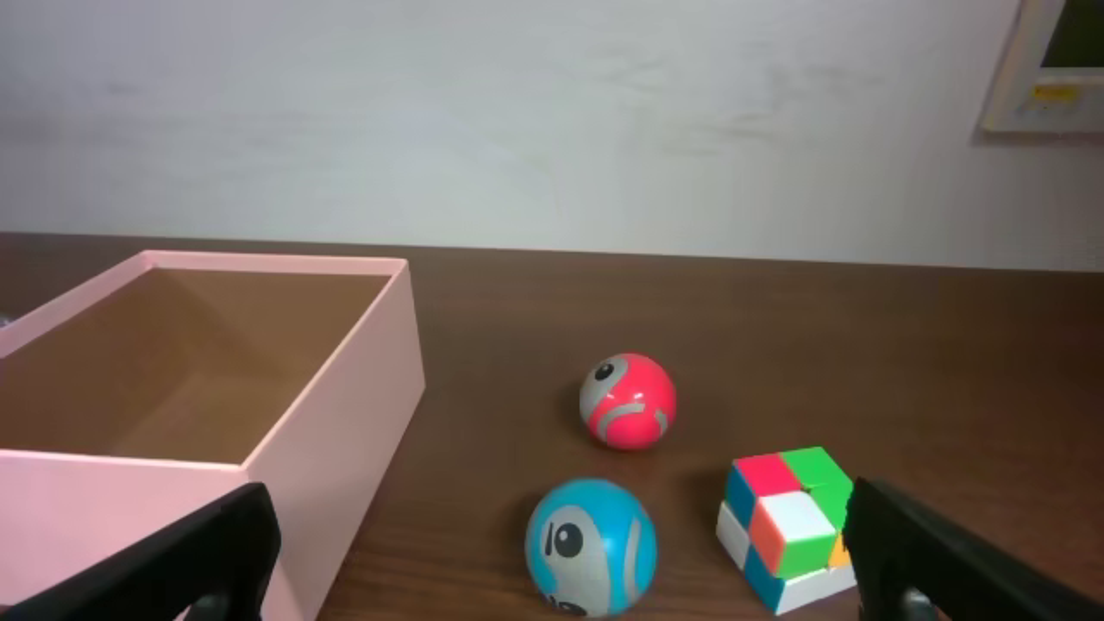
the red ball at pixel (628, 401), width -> Around 5.7 cm across.
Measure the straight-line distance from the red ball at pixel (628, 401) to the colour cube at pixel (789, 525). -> 11.0 cm
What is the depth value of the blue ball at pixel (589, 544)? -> 23.2 cm, roughly.
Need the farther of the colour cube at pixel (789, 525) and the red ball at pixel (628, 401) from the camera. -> The red ball lies farther out.
